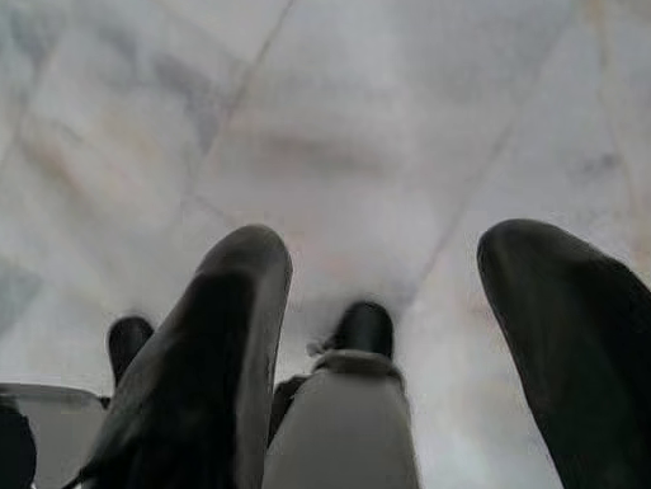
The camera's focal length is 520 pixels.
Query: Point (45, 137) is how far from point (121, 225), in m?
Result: The distance is about 0.169 m.
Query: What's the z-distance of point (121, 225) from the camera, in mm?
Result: Roughly 674 mm.
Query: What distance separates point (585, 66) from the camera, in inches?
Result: Roughly 24.1 in.
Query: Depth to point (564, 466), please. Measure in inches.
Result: It's about 3.1 in away.
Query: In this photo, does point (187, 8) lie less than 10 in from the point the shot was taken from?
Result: no
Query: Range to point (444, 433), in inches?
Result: 24.8 in from the camera.
